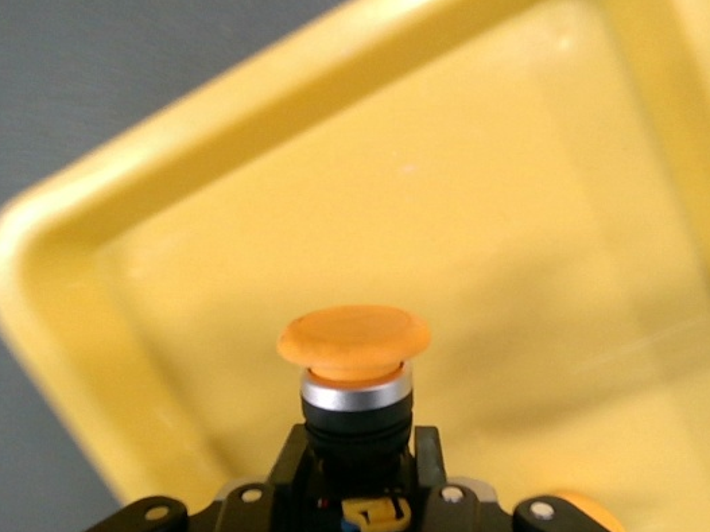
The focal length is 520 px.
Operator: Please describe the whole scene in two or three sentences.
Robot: A black gripper at the bottom of the view holds a part with a rounded orange cap, a silver ring and a black body. Behind it is a yellow tray with raised edges, which looks empty where it can be seen. The tray rests on a dark grey surface and is slightly blurred.
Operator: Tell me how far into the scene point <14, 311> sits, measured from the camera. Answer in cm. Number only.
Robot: 19.4
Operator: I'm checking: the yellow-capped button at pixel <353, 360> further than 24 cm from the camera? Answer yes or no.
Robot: No.
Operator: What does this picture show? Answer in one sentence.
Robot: It shows a black gripper holding an orange-capped, button-like part in front of a blurred yellow tray on a grey surface.
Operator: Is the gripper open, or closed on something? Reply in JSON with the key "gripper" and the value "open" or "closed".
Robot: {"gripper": "closed"}
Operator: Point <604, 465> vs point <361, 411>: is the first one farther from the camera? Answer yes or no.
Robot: Yes.
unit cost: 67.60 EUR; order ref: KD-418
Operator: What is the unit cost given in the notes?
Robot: 67.60 EUR
